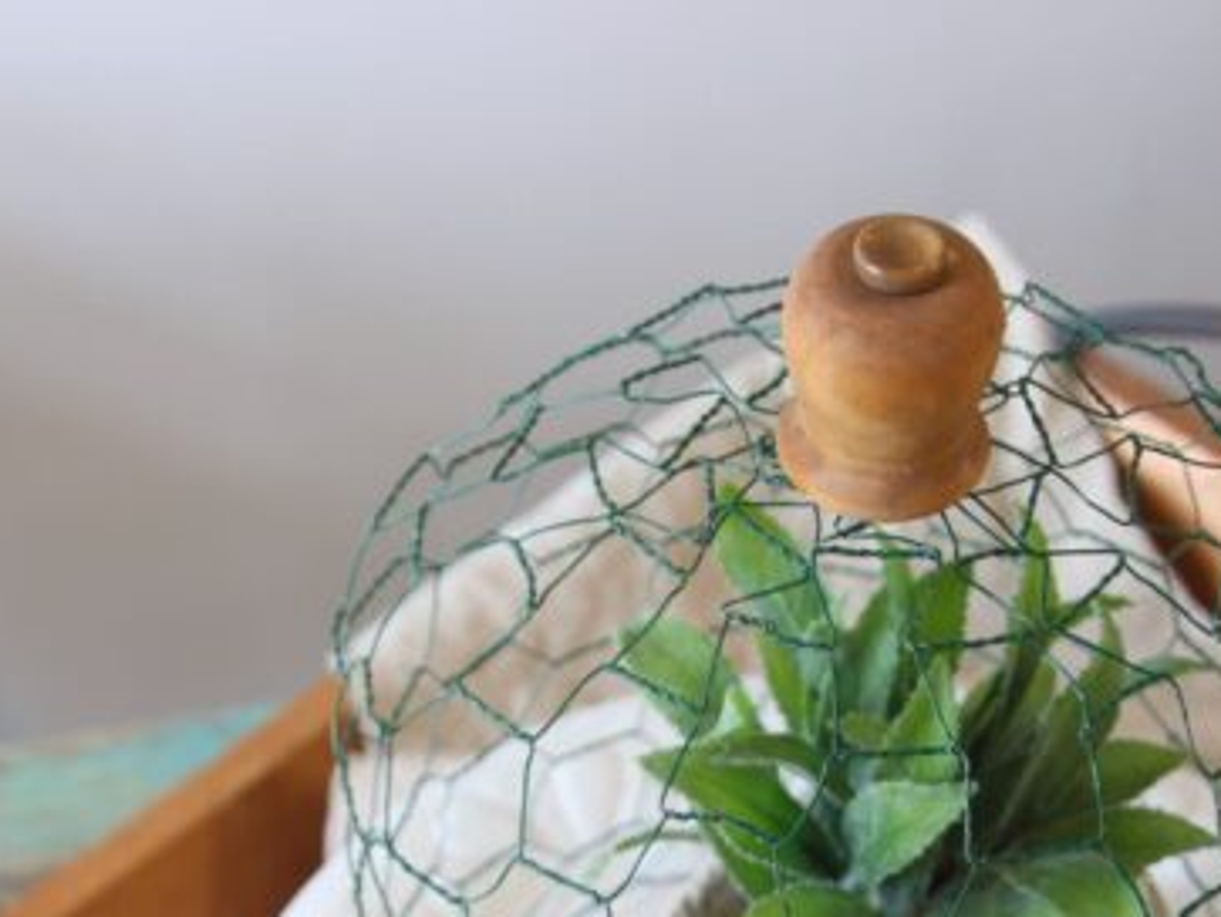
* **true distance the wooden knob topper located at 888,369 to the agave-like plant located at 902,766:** 0.108 meters
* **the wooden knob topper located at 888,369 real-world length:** 0.045 meters
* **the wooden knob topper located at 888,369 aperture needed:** 0.030 meters
